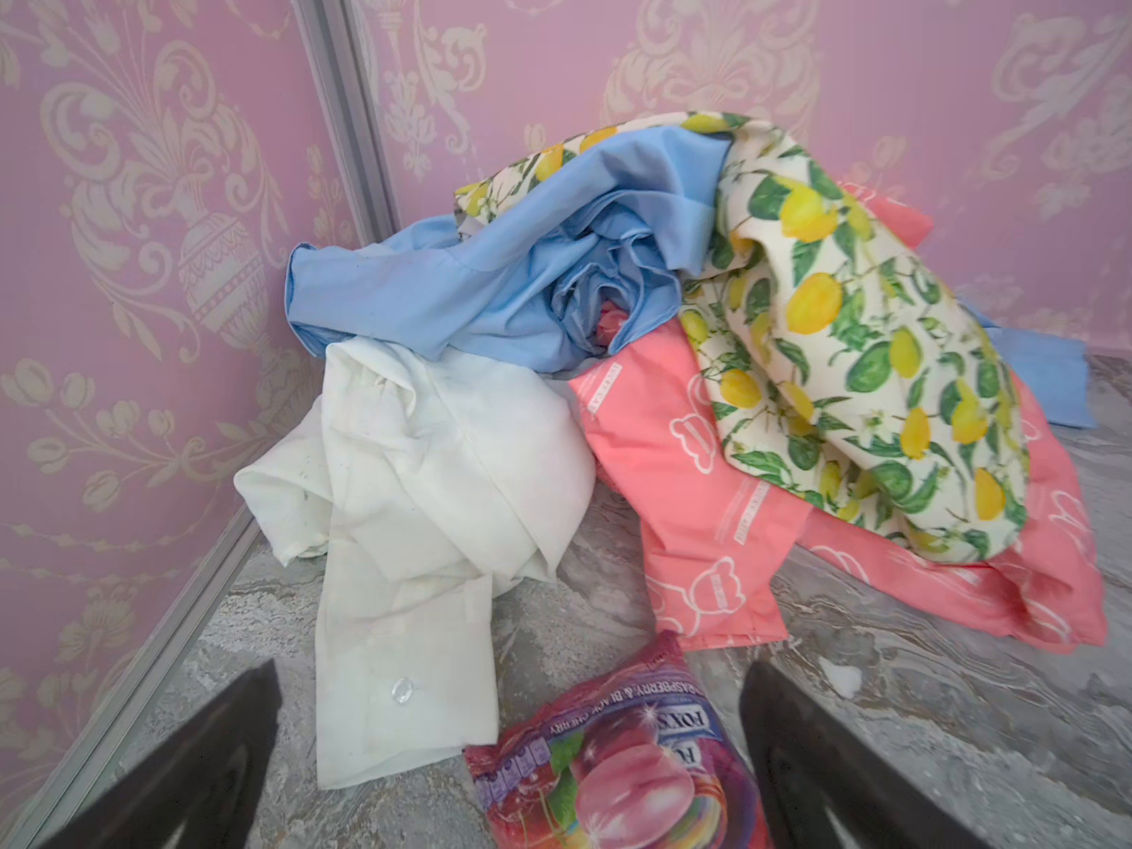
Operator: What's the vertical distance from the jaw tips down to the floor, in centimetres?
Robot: approx. 19.4 centimetres
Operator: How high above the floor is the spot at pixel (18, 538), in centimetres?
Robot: approx. 7.7 centimetres
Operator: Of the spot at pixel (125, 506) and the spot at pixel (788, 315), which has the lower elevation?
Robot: the spot at pixel (125, 506)
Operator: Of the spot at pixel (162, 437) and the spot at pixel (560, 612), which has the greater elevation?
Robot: the spot at pixel (162, 437)
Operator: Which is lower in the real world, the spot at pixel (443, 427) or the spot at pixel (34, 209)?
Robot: the spot at pixel (443, 427)
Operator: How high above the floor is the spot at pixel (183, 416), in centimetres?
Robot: approx. 5.4 centimetres
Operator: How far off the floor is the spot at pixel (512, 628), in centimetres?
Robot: approx. 0.0 centimetres
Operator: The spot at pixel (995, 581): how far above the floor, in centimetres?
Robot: approx. 2.1 centimetres
